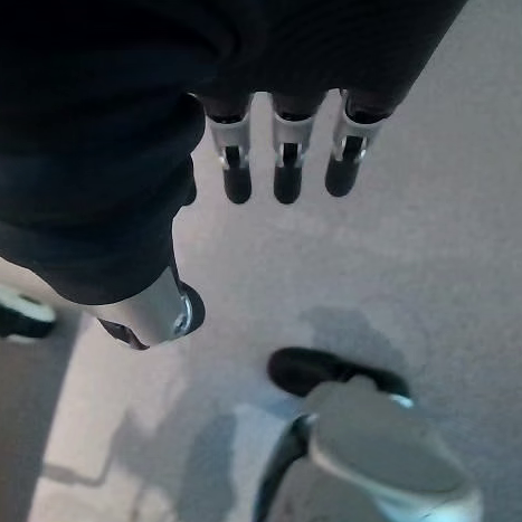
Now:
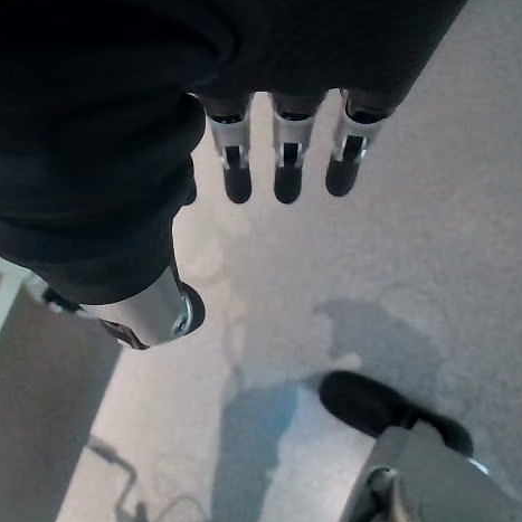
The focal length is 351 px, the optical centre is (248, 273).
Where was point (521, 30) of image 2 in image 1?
hidden
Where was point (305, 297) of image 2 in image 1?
[243, 285]
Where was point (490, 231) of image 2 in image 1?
[393, 199]
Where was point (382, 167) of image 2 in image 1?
hidden
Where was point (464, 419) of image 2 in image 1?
[399, 368]
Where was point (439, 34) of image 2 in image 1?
on the gripper
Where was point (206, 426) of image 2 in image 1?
[163, 429]
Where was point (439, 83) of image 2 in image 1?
hidden
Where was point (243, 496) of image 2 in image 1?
[209, 490]
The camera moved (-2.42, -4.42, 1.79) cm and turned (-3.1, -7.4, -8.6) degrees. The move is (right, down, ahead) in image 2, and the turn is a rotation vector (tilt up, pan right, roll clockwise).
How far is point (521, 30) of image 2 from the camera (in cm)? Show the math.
In image 1: hidden, so can't triangulate
Estimated depth ~ 52.0 cm
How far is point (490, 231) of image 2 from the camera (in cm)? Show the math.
In image 1: (393, 199)
Lens distortion: small
Without the rotation = (393, 199) rotated by (3.1, 7.4, 8.6) degrees = (463, 201)
Shift in y = 201 - 231 = -30 px
Pixels from centre = 201 - 273 = -72 px
Depth = (focal length * move down - pixels from centre * move ahead) / shift = (351 * (-4.42) - (-72) * 1.79) / (-30) = (-1551.42 - (-128.88)) / (-30) = -1422.54 / (-30) = 47.4 cm
